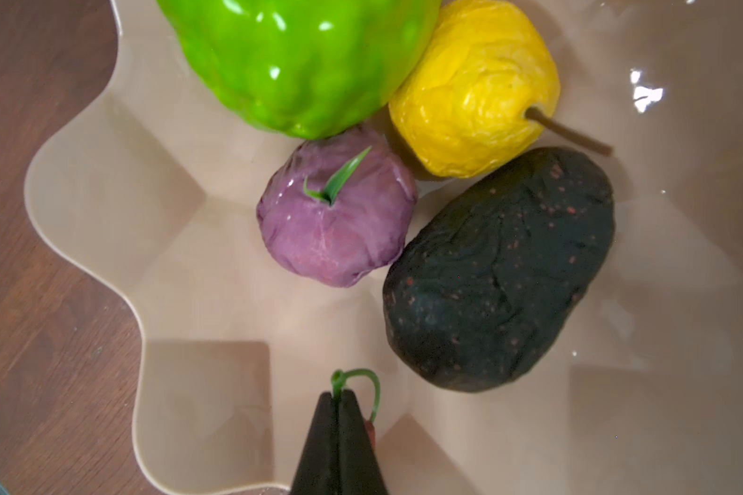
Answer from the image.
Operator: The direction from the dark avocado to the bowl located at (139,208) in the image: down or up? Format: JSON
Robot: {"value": "up"}
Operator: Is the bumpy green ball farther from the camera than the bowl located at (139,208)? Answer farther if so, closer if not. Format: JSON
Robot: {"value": "closer"}
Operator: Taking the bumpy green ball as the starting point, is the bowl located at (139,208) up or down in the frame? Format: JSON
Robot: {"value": "down"}
